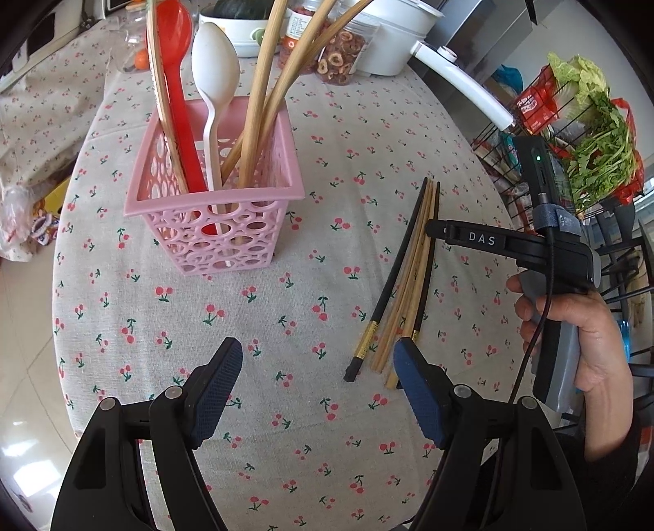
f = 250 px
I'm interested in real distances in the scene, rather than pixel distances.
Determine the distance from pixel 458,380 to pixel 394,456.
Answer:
Roughly 10 cm
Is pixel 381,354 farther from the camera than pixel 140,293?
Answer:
Yep
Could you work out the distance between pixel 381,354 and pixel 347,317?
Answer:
Roughly 4 cm
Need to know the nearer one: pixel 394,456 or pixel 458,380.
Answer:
Pixel 394,456
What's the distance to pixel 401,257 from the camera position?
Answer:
Roughly 23 cm
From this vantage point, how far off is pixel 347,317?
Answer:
Roughly 20 cm
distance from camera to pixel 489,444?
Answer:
Roughly 19 cm
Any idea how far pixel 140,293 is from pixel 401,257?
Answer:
Roughly 23 cm
